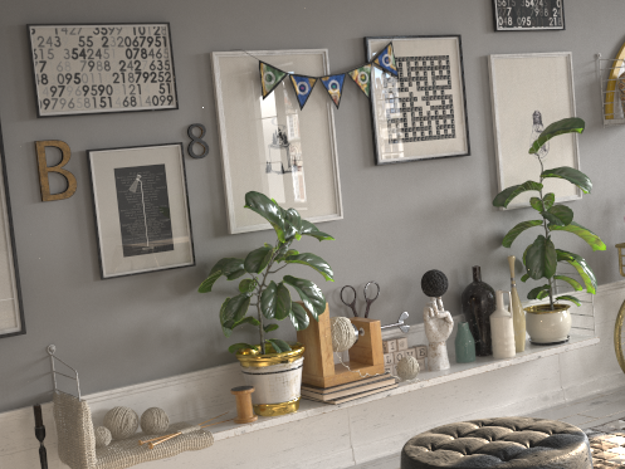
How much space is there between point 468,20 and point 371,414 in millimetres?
2027

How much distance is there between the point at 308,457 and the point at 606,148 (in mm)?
2445

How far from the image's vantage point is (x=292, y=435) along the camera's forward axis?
511cm

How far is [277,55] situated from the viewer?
16.4 feet

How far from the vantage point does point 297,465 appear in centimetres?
511

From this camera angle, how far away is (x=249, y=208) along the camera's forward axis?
4457mm

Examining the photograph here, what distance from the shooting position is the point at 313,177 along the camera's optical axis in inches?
201

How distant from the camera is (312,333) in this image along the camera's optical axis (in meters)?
4.91

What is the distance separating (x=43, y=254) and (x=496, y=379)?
8.04 ft

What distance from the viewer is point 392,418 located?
539 centimetres

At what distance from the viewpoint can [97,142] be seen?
4.61m

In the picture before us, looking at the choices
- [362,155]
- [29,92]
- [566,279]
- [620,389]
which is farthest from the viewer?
[620,389]

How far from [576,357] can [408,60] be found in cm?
193

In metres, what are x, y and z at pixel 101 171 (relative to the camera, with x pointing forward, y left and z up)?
(4.60, 0.85, 0.25)

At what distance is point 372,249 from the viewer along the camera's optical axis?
17.4 feet

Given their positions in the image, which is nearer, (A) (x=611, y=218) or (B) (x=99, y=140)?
(B) (x=99, y=140)

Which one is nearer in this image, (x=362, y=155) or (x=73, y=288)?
(x=73, y=288)

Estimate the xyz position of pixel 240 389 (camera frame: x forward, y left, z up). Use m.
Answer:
(4.69, 0.30, -0.65)

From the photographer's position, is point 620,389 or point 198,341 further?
point 620,389

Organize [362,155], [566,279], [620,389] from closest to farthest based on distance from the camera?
[362,155] → [566,279] → [620,389]

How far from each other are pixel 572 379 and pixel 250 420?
2.15 meters

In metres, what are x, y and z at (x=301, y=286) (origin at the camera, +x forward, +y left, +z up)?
(4.78, 0.05, -0.22)

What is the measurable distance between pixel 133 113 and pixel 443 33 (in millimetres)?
1690
